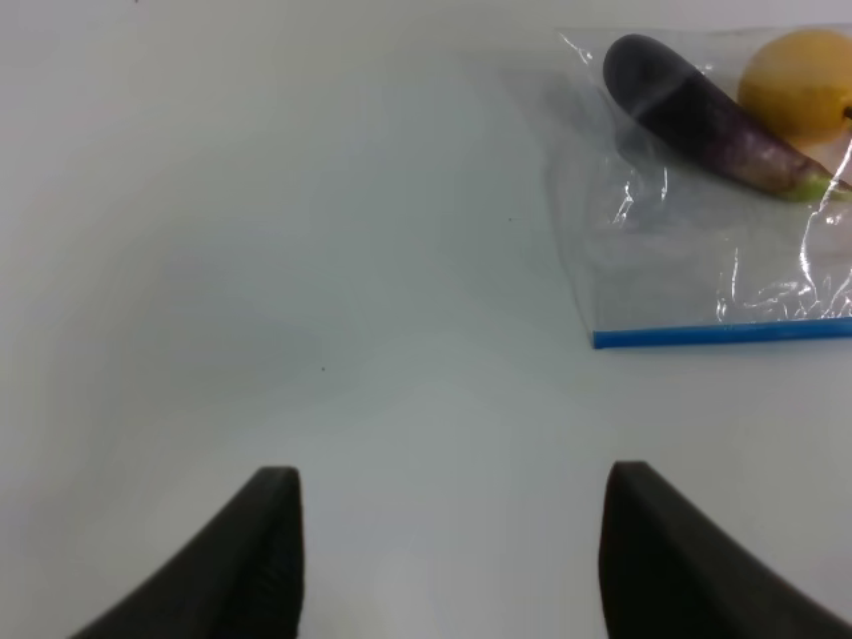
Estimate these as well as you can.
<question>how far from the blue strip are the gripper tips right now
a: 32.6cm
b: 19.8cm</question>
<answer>a</answer>
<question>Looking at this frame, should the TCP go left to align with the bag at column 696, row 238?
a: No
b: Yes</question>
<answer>a</answer>
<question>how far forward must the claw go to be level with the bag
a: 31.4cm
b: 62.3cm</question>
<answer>a</answer>
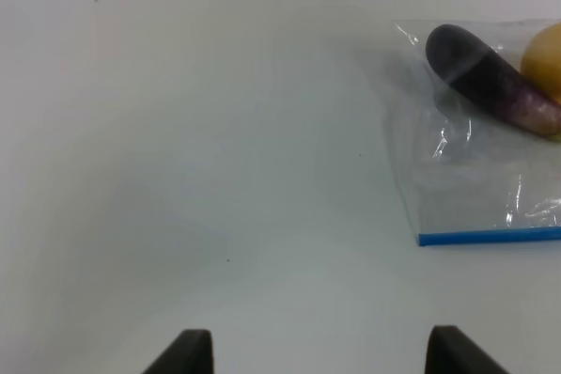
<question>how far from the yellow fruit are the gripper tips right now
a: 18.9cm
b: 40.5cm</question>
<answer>b</answer>
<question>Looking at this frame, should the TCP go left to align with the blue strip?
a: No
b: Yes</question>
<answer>a</answer>
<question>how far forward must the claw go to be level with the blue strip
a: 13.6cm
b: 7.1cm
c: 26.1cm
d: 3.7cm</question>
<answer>c</answer>
